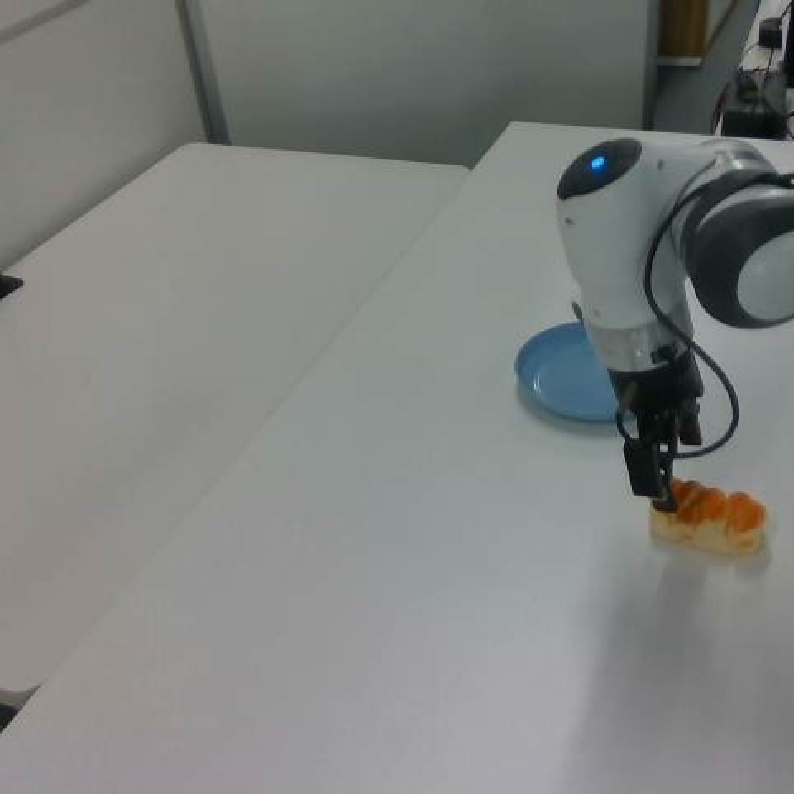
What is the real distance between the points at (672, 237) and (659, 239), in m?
0.019
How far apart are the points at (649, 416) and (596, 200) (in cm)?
22.1
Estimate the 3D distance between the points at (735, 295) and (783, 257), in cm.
4.1
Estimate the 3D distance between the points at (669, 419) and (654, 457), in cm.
4.6
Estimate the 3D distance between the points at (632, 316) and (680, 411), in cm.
16.3
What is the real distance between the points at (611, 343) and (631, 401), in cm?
7.2
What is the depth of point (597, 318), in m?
0.833
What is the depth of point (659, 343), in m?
0.833
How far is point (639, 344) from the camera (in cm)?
83.2
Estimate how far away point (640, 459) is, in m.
0.886
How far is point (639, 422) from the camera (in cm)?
90.1
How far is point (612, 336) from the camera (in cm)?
83.5
